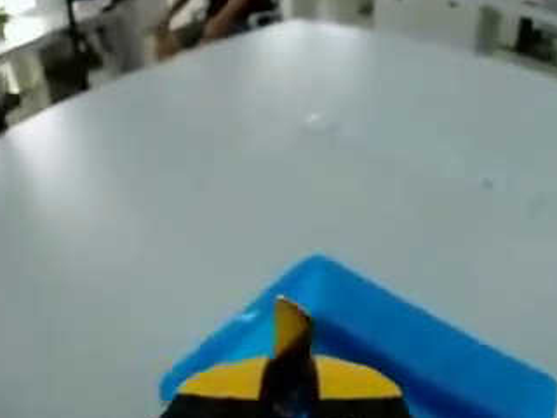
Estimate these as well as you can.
- more distant of the spot at pixel column 474, row 253 / the spot at pixel column 220, row 404: spot at pixel column 474, row 253
- measured depth of the spot at pixel column 442, row 229 (cm): 31.1
- the spot at pixel column 442, row 229 ↔ the spot at pixel column 465, row 293 distance (cm): 7.4
- camera depth of the spot at pixel column 495, row 39 (cm): 232.0
- camera depth of the spot at pixel column 465, row 293 (cm): 25.5
- the spot at pixel column 194, row 281 depth from viewpoint (cm): 28.1
- camera depth of the spot at pixel column 462, row 262 (cm): 27.9
